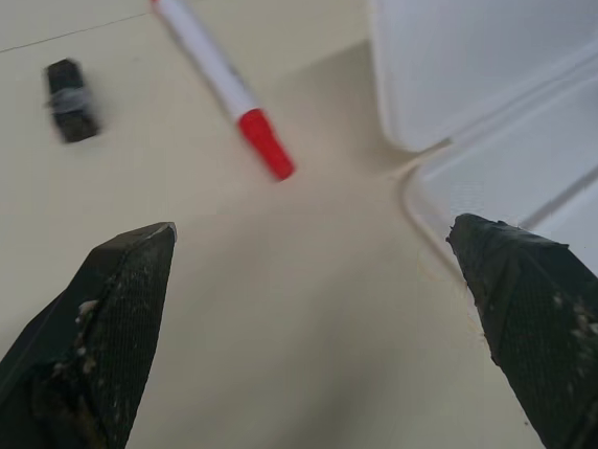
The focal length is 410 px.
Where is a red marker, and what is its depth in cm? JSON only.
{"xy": [222, 81], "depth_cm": 20.5}
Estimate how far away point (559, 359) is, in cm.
6.4
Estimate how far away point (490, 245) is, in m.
0.083
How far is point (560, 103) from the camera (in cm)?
22.4
